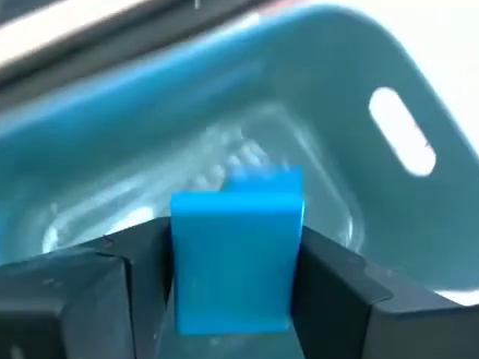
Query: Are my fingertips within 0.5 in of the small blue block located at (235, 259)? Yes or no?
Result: no
